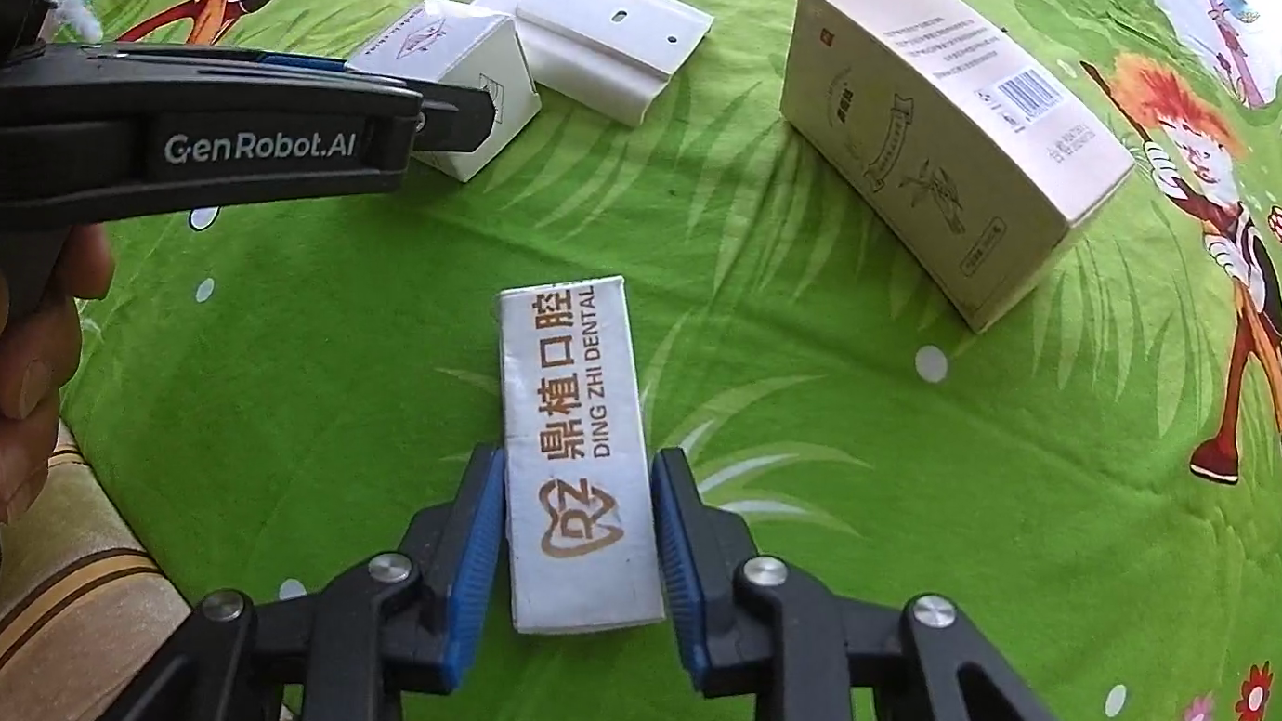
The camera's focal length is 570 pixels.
[request] Jaw opening for the dental box at column 578, row 455 (meters)?
[reply] Approx. 0.029 m
[request] How far does the table at column 805, row 384 lie from the point of view of this shot (meters)?
[reply] Approx. 0.132 m
